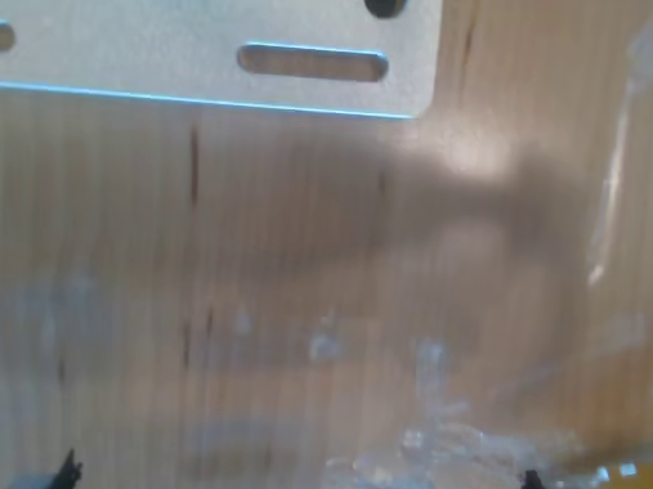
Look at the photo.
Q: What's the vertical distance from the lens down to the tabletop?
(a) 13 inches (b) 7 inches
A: (b)
